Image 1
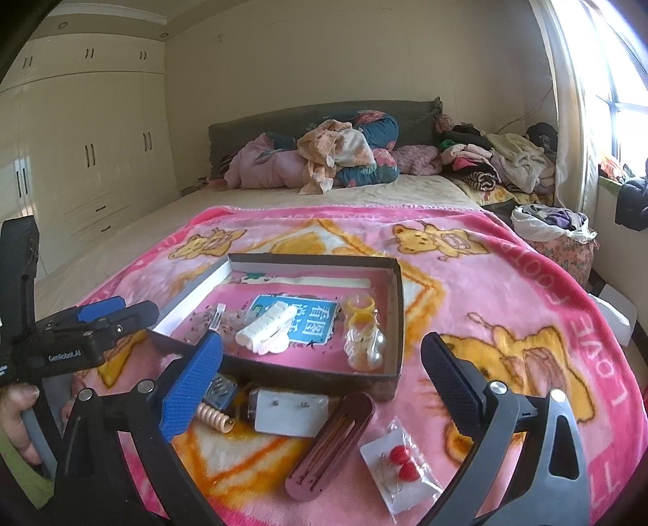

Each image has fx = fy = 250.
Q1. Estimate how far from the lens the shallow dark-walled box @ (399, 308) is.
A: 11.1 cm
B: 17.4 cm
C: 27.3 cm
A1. C

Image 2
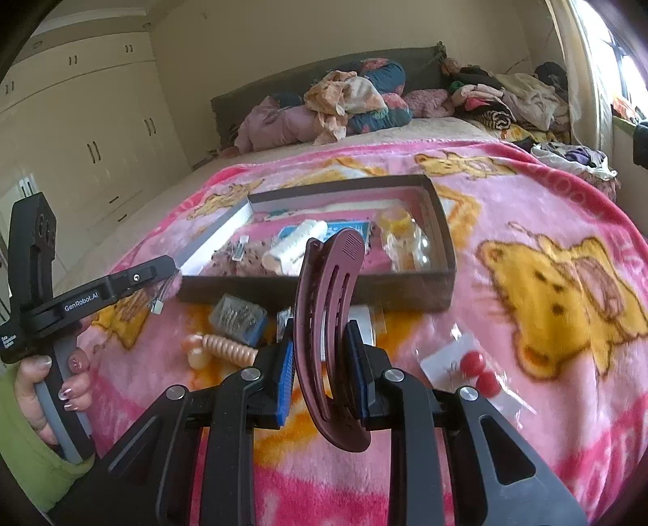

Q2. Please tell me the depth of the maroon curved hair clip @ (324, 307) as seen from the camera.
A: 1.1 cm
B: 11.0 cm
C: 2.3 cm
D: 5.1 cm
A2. B

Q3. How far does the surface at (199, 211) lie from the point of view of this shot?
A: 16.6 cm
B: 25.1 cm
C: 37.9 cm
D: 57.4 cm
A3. D

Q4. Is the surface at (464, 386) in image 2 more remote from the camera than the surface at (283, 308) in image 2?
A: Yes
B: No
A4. B

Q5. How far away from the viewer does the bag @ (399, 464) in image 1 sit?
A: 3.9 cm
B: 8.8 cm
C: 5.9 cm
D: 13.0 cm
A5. D

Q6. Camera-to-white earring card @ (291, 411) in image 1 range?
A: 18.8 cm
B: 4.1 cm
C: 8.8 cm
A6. A

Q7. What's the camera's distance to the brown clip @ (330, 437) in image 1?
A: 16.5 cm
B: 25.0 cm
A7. A

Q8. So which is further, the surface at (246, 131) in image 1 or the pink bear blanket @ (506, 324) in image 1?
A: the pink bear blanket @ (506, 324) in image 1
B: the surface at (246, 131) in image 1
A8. B

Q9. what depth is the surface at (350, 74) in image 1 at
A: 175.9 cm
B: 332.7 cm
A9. A

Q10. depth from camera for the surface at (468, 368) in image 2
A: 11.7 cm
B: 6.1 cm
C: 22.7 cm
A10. A

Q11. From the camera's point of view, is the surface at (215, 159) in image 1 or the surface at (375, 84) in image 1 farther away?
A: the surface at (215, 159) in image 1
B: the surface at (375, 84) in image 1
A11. A

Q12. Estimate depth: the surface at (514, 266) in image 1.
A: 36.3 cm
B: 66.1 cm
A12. A

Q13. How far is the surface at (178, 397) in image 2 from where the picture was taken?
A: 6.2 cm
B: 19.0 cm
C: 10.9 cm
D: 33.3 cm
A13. A

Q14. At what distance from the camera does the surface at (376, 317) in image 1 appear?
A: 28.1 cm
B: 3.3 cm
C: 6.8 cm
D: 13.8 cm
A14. A

